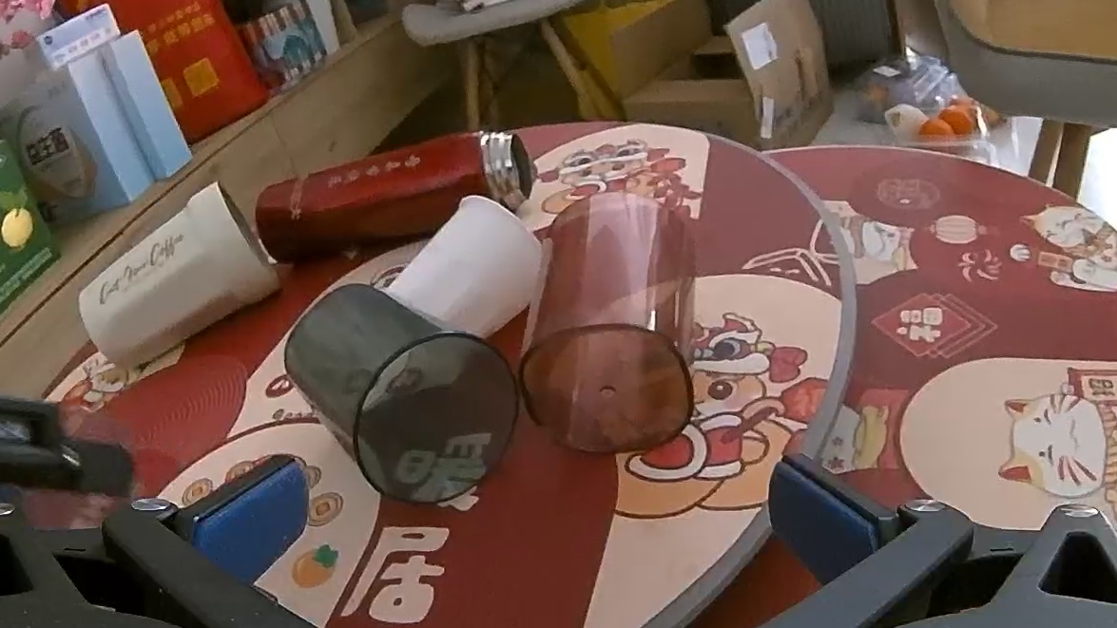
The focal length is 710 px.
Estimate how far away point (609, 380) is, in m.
0.245
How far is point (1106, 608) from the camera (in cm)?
5.2
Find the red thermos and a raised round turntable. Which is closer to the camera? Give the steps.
Red thermos: at (392, 199), depth ≈ 46.2 cm
Raised round turntable: at (829, 314), depth ≈ 29.6 cm
Compare the depths: 29.6 < 46.2
Closer to the camera: raised round turntable
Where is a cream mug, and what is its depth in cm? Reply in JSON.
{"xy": [178, 284], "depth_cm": 42.8}
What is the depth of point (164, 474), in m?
0.334
